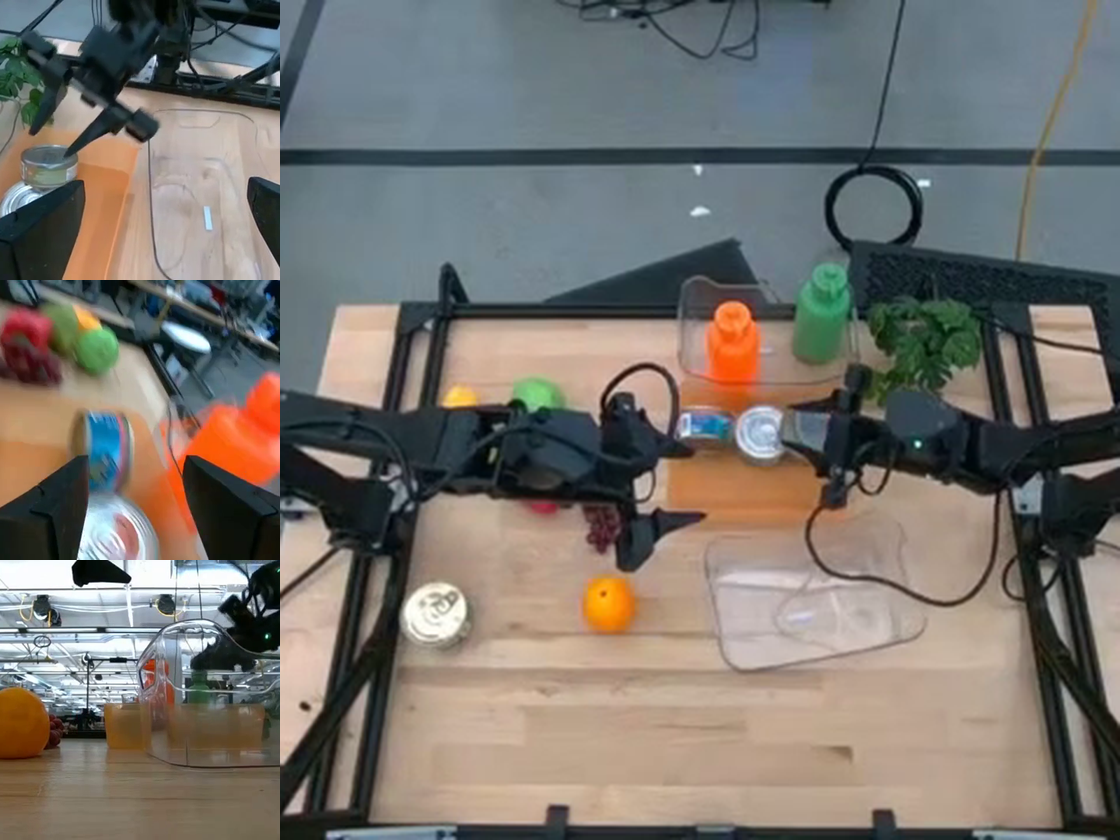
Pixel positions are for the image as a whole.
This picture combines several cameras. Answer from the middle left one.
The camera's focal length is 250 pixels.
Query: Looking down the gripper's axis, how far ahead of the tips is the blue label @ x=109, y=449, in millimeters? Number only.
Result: 101
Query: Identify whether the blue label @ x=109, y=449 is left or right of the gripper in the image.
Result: left
